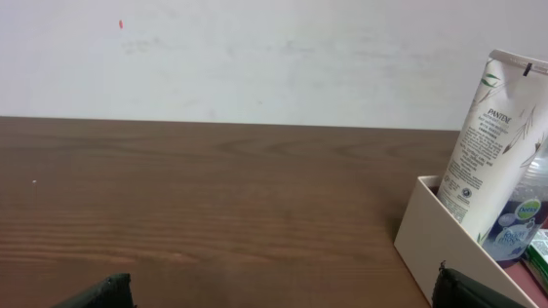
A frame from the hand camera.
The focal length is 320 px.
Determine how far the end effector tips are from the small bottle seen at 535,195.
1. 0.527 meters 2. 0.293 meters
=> 2.
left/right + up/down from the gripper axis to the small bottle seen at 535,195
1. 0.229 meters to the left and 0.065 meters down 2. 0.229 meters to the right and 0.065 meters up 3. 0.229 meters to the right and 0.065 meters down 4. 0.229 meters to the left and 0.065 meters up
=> 3.
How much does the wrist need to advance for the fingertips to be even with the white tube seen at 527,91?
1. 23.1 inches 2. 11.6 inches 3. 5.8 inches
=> 3.
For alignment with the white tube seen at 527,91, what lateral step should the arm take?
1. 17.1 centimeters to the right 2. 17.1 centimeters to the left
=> 1.
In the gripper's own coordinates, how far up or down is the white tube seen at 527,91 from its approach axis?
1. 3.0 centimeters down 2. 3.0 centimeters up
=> 2.
